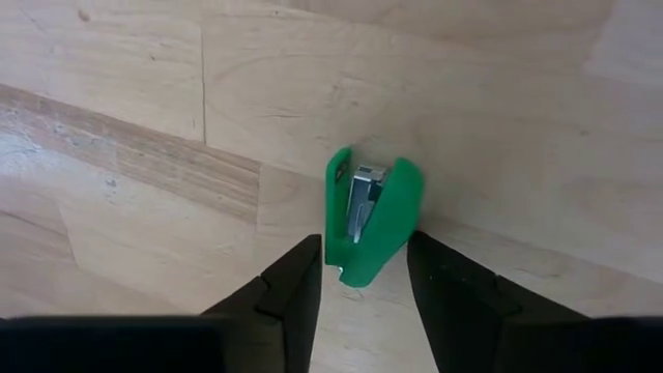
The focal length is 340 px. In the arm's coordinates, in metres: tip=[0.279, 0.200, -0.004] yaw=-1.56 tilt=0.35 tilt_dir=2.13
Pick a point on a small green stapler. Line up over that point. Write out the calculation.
Small green stapler: pixel (370, 217)
Spot straight below the gripper: (365, 246)
Gap right in the picture ≈ 0.003 m
Gap up in the picture ≈ 0.017 m
Picture right, in the arm's axes = (cos(yaw), sin(yaw)) = (cos(-1.56), sin(-1.56)) = (0.011, -1.000)
Picture up, in the arm's axes = (-sin(yaw), cos(yaw)) = (1.000, 0.011)
Move = gap right · picture right + gap up · picture up = 0.003 · (0.011, -1.000) + 0.017 · (1.000, 0.011) = (0.017, -0.003) m
Goal = tip + move = (0.279, 0.200) + (0.017, -0.003) = (0.296, 0.197) m
Length of the move = √(0.017² + (-0.003)²) = 0.017 m
Already lined up (within 0.02 m)? 0.017 < 0.02, so yes
